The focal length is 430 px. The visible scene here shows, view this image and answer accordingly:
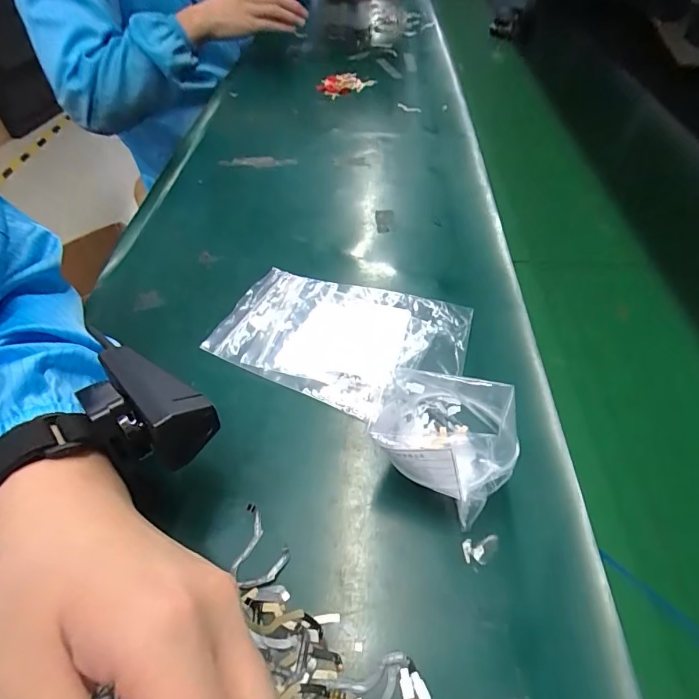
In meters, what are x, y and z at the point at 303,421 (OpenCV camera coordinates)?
(-0.029, 0.046, 0.278)

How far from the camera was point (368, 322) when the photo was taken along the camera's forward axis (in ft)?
1.074

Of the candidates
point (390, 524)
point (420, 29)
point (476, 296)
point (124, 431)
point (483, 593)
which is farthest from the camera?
point (420, 29)

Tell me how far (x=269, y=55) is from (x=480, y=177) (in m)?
0.542

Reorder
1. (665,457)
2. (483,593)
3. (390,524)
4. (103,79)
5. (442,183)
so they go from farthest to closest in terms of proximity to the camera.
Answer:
(103,79), (442,183), (665,457), (390,524), (483,593)

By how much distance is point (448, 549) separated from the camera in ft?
0.744

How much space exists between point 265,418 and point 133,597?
6.14 inches

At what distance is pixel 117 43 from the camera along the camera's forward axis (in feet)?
2.203

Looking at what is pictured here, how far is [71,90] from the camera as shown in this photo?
64.9 cm

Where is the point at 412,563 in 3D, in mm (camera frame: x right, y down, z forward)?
(33, 111, 224)

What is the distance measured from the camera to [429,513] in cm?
23.9

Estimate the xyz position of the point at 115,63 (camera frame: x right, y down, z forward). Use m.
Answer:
(-0.362, -0.442, 0.668)

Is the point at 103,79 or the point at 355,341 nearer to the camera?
the point at 355,341

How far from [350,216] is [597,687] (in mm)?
382

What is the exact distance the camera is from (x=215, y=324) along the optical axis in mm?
338

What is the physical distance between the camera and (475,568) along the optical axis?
22.0cm

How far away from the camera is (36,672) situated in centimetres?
11.7

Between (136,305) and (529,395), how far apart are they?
311 millimetres

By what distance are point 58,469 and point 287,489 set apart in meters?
0.114

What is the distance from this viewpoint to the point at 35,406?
20.4 cm

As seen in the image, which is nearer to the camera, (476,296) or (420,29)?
(476,296)

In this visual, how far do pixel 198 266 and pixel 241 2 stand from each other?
0.609 meters

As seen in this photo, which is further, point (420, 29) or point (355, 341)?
point (420, 29)
